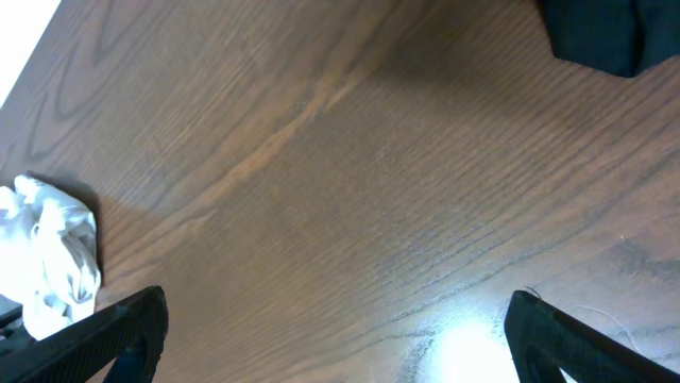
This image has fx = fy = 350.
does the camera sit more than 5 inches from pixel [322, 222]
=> yes
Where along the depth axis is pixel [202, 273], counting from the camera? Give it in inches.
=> 13.3 inches
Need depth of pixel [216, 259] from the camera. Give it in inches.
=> 12.9 inches
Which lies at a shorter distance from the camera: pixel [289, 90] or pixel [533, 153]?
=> pixel [533, 153]
